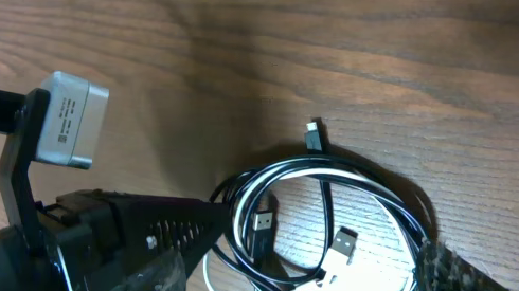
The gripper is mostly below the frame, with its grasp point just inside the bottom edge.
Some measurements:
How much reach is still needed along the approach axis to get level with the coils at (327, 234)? 11 centimeters.
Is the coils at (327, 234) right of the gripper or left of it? Right.
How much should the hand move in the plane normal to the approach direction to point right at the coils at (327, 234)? Right 2 centimeters / down 6 centimeters.
